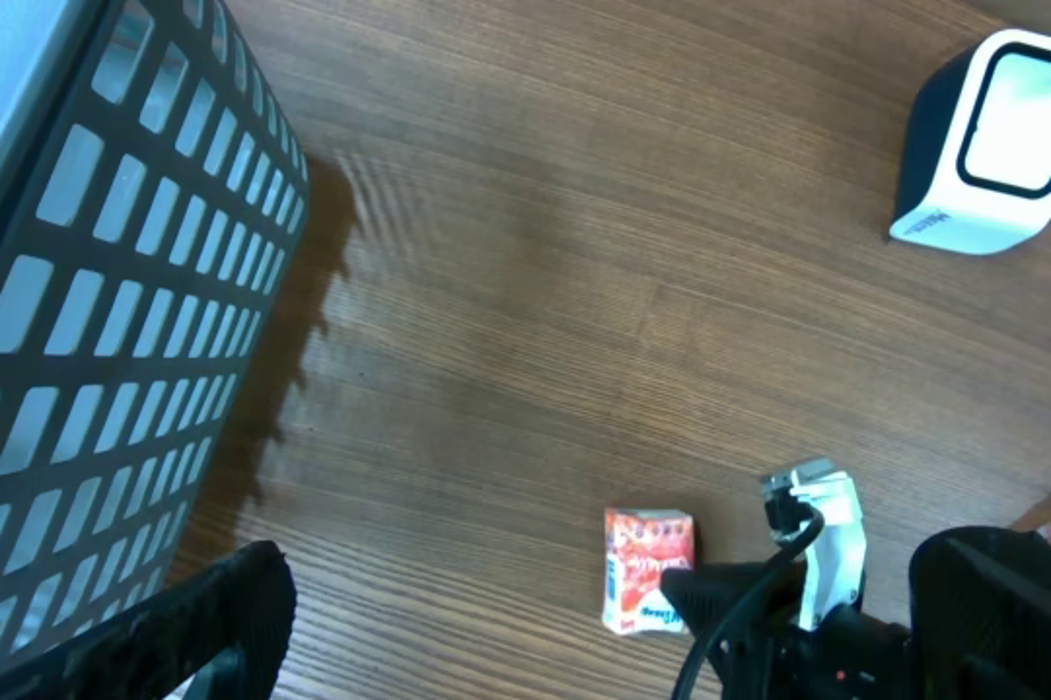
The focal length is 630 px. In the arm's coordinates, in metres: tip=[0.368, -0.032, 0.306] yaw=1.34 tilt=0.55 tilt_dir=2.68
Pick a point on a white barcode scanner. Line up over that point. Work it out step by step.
White barcode scanner: at (1007, 100)
Where the gripper would land: (537, 439)
Error right in the picture ≈ 0.277 m
Error up in the picture ≈ 0.212 m
Picture right, in the arm's axes = (cos(yaw), sin(yaw)) = (cos(1.34), sin(1.34)) = (0.229, 0.973)
Picture up, in the arm's axes = (-sin(yaw), cos(yaw)) = (-0.973, 0.229)
Move = error right · picture right + error up · picture up = 0.277 · (0.229, 0.973) + 0.212 · (-0.973, 0.229) = (-0.143, 0.318) m
New position = tip + move = (0.368, -0.032) + (-0.143, 0.318) = (0.225, 0.286) m
Length of the move = √((-0.143)² + 0.318²) = 0.349 m
Already lined up (within 0.02 m)? 0.349 ≥ 0.02, so no
